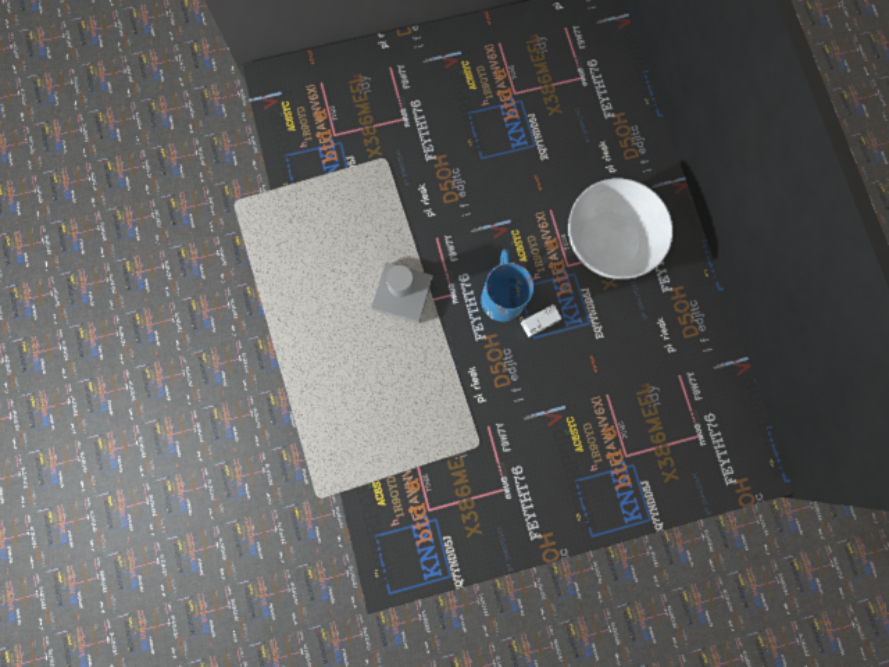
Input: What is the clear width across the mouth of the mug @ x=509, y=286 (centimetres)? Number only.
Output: 7.4
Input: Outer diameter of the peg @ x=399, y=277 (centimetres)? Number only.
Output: 4.2
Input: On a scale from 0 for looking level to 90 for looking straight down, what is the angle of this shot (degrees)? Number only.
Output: 80
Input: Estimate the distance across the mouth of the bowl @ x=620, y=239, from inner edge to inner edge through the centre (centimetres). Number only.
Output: 17.1
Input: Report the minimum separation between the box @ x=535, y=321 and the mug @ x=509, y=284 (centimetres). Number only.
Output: 1.3
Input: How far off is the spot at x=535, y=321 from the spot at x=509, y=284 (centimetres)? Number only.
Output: 8.5
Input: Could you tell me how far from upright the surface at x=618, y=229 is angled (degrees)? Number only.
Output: 90
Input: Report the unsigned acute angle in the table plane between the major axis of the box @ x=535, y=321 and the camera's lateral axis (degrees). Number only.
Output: 28
